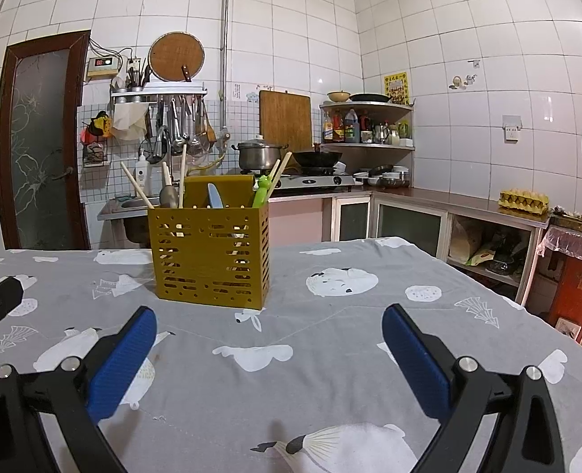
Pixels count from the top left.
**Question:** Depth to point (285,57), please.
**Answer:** 176.4 cm

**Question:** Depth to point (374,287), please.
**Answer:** 39.2 cm

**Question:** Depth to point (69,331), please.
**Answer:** 23.9 cm

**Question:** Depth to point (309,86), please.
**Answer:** 193.3 cm

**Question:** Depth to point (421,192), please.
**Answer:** 172.3 cm

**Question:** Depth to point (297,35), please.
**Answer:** 176.5 cm

